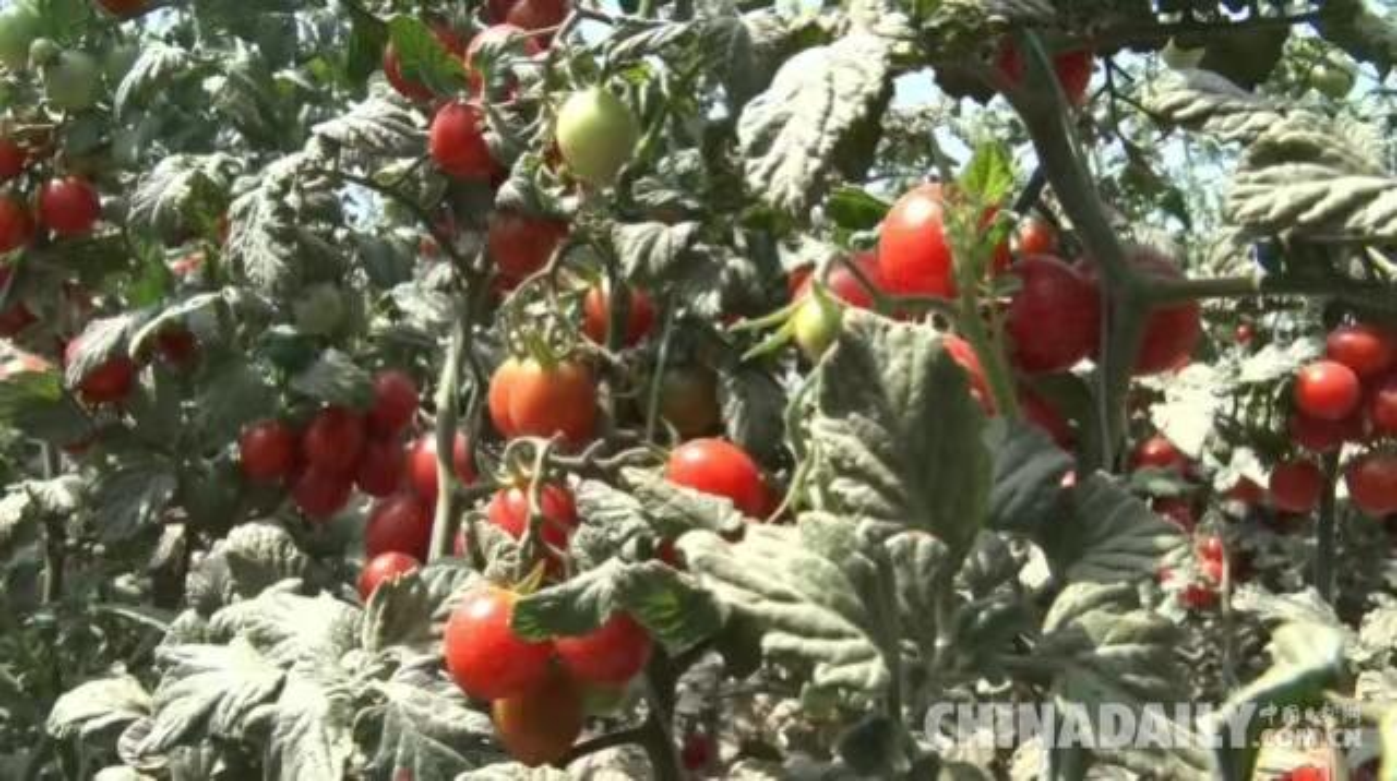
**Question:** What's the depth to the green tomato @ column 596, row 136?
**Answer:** 0.898 m

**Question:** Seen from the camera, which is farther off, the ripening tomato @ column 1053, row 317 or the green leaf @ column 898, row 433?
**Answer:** the ripening tomato

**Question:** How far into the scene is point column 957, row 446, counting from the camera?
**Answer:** 0.688 m

